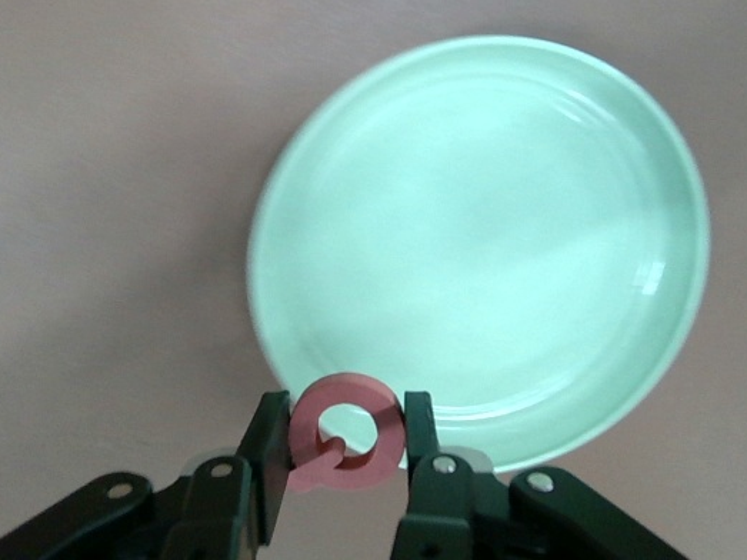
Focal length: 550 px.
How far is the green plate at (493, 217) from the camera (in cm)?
24.6
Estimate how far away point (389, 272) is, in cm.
25.6
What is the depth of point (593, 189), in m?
0.255
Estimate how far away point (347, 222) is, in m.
0.248
